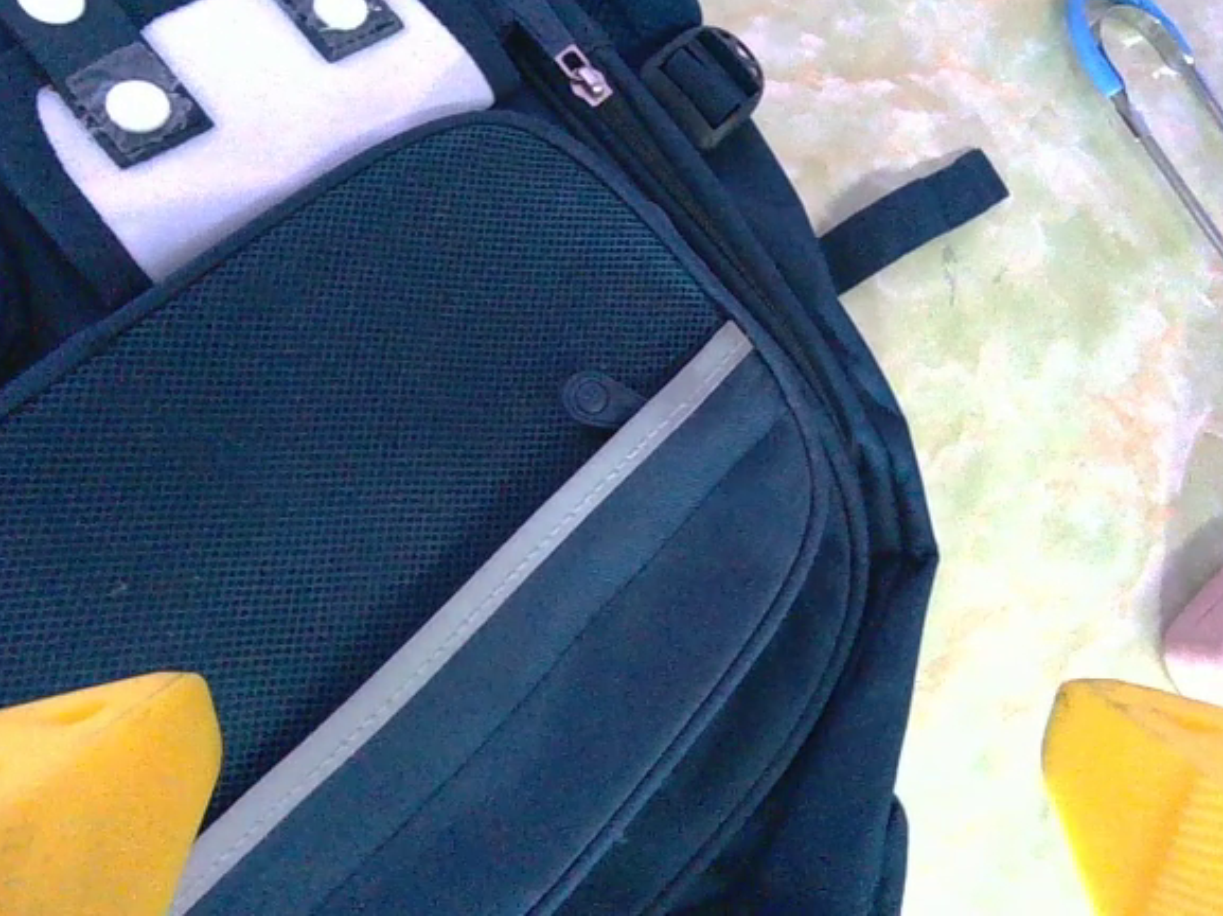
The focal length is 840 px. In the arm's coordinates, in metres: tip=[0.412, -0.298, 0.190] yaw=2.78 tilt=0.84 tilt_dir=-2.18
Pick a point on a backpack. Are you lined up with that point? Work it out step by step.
Backpack: at (367, 514)
Going straight down, the gripper lands at: (512, 660)
Offset right in the image: about -0.035 m
Offset up in the image: about 0.032 m
Image right, in the arm's axes = (cos(yaw), sin(yaw)) = (cos(2.78), sin(2.78)) = (-0.935, 0.354)
Image up, in the arm's axes = (-sin(yaw), cos(yaw)) = (-0.354, -0.935)
Move = offset right * image right + offset up * image up = -0.035 * (-0.935, 0.354) + 0.032 * (-0.354, -0.935) = (0.021, -0.042) m
New position = tip + move = (0.412, -0.298) + (0.021, -0.042) = (0.433, -0.340) m
Length of the move = sqrt(0.021^2 + (-0.042)^2) = 0.047 m
Lined up (within 0.02 m)? 0.047 >= 0.02, so no
